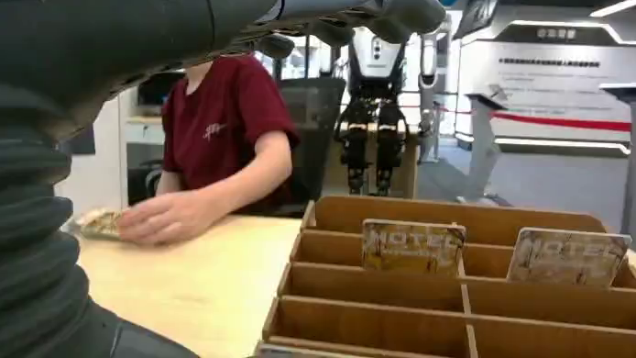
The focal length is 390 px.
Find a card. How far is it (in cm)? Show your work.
Position in the image: (411, 247)
Edges: (363, 244), (461, 250)
Size in pixels = sqrt((461 - 363)^2 + (250 - 244)^2) = 98 px
Actual size ≈ 5.1 cm
Distance from the camera = focal length * actual size / size in pixels = 390 * 5.1 / 98 = 20.3 cm
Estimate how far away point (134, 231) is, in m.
0.510
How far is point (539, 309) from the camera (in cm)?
20.6
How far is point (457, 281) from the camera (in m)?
0.211
